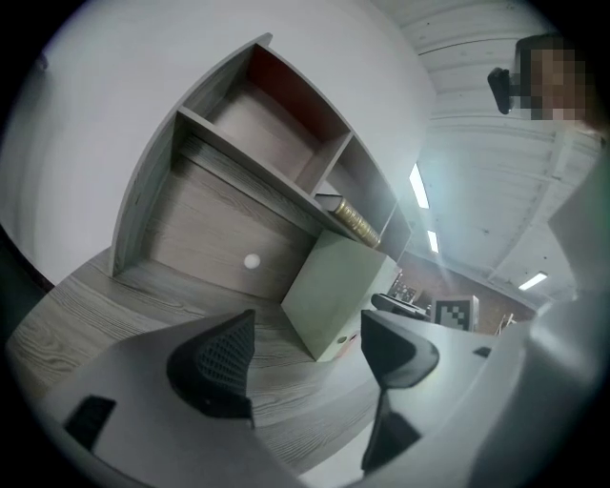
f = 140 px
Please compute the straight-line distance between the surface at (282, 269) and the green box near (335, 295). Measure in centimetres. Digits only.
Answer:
20.8
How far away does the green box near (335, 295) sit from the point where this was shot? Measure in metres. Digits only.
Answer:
0.353
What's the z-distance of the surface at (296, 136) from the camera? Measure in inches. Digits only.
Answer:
14.2
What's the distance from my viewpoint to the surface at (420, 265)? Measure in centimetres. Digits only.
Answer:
367.2
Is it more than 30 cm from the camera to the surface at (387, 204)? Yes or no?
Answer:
yes
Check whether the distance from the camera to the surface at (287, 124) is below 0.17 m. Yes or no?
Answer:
no
